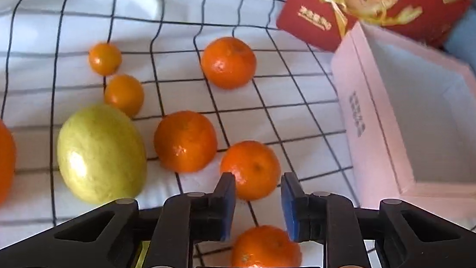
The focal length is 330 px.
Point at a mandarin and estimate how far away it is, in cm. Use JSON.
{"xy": [227, 61], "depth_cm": 27.8}
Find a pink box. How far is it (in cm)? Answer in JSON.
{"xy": [429, 143], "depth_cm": 34.7}
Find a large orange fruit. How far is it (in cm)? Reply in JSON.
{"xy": [261, 247], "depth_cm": 19.0}
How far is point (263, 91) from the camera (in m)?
0.319
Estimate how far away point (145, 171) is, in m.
0.195
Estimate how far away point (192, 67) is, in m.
0.311
